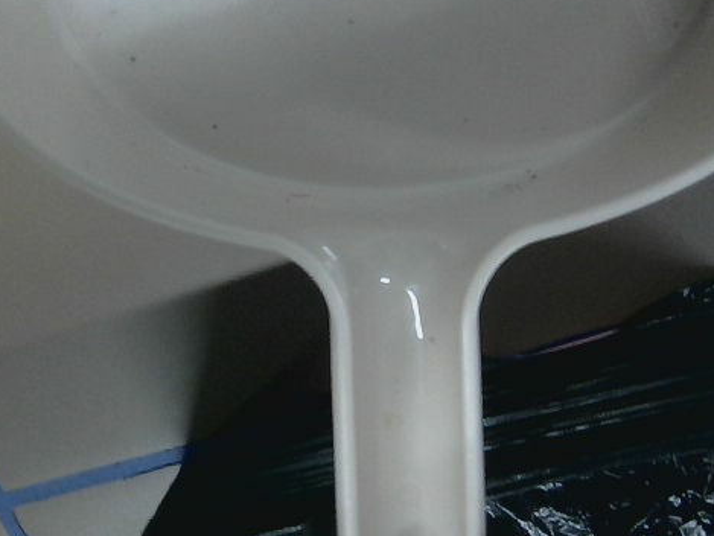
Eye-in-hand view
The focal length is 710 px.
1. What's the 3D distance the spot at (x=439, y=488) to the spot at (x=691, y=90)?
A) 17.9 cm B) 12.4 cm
B
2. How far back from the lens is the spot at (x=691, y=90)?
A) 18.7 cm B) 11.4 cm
A
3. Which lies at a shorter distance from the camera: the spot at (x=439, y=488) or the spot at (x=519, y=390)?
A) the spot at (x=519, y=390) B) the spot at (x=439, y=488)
B
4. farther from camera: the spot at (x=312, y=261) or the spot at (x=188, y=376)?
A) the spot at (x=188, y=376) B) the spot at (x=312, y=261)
A
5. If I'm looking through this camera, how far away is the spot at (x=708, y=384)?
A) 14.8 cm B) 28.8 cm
B
